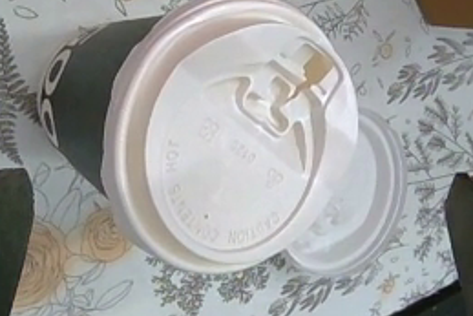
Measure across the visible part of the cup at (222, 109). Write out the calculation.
True span ~ 8.5 cm
Edge pixels: (109, 199), (322, 32)
Span in pixels = sqrt((322 - 109)**2 + (199 - 32)**2) = 271 px
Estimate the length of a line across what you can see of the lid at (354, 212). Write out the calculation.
True span ~ 9.3 cm
Edge pixels: (323, 272), (396, 135)
Span in pixels = sqrt((396 - 323)**2 + (272 - 135)**2) = 155 px
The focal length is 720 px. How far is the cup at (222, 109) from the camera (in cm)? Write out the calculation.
Depth = focal length * true span / span in pixels = 720 * 8.5 / 271 = 22.6 cm
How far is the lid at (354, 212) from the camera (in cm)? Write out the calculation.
Depth = focal length * true span / span in pixels = 720 * 9.3 / 155 = 43.2 cm
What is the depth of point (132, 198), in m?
0.207
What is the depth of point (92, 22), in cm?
31.1
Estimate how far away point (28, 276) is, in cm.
31.0
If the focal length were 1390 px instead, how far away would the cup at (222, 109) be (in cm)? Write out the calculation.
Depth = focal length * true span / span in pixels = 1390 * 8.5 / 271 = 43.6 cm
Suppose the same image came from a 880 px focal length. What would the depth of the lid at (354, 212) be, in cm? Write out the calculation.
Depth = focal length * true span / span in pixels = 880 * 9.3 / 155 = 52.8 cm
